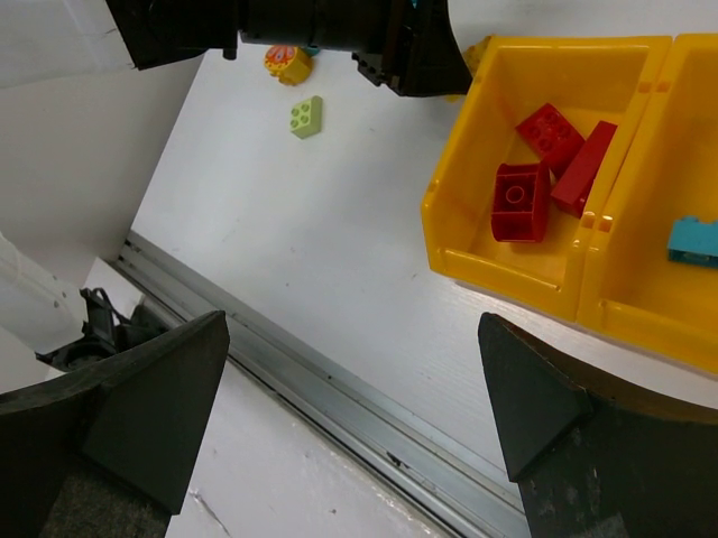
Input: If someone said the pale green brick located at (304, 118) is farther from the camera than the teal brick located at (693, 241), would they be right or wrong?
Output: right
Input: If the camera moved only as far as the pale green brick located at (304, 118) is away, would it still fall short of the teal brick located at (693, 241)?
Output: no
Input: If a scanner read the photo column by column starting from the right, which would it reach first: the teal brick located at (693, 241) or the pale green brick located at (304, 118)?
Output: the teal brick
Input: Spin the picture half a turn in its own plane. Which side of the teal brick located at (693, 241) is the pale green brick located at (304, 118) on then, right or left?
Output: right
